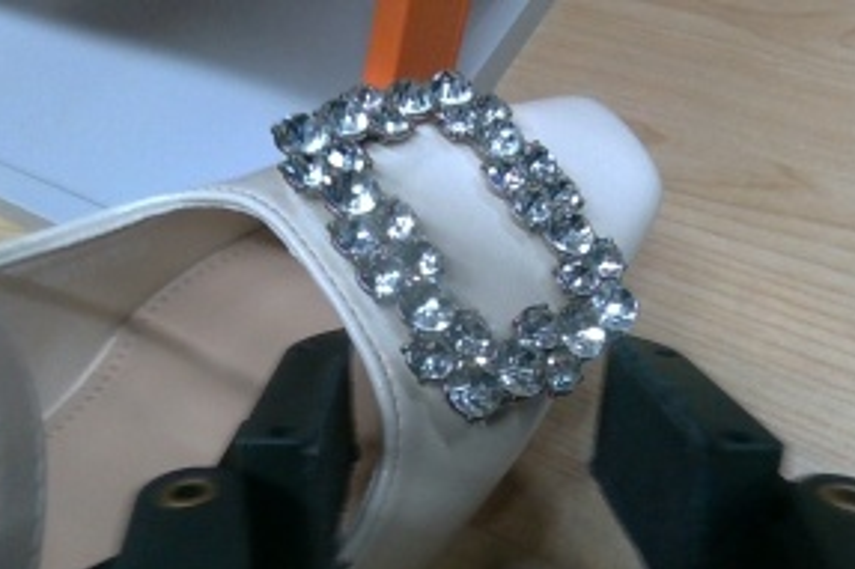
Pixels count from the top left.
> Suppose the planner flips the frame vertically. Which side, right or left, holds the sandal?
left
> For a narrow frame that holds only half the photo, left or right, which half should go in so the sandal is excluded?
right
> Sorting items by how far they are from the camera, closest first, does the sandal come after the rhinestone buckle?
yes
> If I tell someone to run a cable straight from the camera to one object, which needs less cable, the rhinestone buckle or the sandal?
the rhinestone buckle
